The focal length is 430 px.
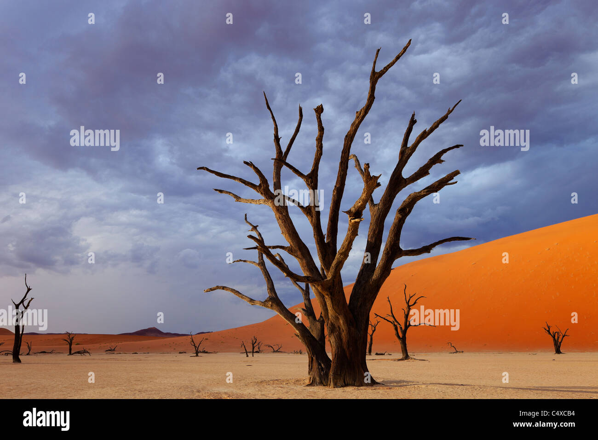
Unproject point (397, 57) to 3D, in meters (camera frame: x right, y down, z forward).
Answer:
(2.78, -4.57, 12.20)

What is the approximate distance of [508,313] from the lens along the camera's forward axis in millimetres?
53719

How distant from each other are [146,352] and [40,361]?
105ft

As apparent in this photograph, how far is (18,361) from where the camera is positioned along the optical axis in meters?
27.0

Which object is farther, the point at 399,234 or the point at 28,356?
the point at 28,356

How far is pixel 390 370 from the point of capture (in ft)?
64.4

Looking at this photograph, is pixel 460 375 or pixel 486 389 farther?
pixel 460 375

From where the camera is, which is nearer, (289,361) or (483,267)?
(289,361)

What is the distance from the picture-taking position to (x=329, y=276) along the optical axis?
10961mm

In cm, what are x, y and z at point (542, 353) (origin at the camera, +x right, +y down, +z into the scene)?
(2244, 1231, 3984)

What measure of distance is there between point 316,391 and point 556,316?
48701mm

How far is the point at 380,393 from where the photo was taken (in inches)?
400

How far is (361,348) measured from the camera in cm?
1223

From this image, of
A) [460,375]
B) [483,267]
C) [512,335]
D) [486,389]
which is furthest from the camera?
[483,267]

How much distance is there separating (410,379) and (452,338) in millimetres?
44103

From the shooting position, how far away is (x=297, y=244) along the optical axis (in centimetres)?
1262

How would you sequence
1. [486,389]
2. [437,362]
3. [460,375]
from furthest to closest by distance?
[437,362], [460,375], [486,389]

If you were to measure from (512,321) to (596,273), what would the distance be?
452 inches

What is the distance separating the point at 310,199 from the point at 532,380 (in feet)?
31.5

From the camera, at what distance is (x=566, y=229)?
6656cm

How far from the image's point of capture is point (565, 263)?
56.5 metres

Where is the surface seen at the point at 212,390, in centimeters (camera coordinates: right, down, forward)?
(-225, 442, 1121)
